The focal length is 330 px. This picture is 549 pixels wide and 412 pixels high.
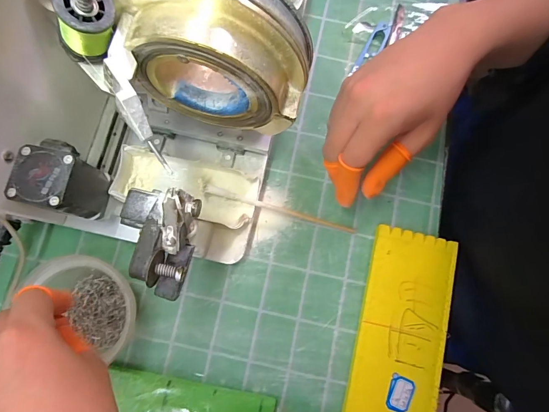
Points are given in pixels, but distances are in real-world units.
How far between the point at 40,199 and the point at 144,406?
0.200m

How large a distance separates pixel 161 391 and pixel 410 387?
0.227 m

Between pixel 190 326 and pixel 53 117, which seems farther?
pixel 190 326

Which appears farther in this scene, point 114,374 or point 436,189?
point 436,189

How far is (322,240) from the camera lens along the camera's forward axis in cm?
34.0

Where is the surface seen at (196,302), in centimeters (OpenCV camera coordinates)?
(-7.7, 9.6, 32.7)

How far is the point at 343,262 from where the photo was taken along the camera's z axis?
33.5 centimetres

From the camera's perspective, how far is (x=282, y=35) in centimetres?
17.4

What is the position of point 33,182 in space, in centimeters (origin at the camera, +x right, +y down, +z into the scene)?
(-17.0, -1.6, 23.5)

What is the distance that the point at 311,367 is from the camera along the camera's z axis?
31.4 centimetres

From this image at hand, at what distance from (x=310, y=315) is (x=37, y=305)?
0.221m

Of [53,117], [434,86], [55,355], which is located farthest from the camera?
[53,117]

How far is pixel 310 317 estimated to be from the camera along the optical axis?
0.323 m

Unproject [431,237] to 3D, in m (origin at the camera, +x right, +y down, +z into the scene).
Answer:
(0.158, 0.032, 0.329)

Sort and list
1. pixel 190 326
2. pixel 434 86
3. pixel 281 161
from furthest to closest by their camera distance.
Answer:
pixel 281 161, pixel 190 326, pixel 434 86

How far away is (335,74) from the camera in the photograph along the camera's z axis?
0.379 meters

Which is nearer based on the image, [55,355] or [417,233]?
[55,355]

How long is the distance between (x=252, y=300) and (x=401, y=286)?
14.6 centimetres

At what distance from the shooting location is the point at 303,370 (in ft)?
1.025

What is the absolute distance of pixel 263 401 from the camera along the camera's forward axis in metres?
0.301

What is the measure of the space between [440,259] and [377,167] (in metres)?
0.125

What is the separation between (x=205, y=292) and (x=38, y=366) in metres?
0.161

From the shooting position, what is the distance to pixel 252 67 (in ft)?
0.575
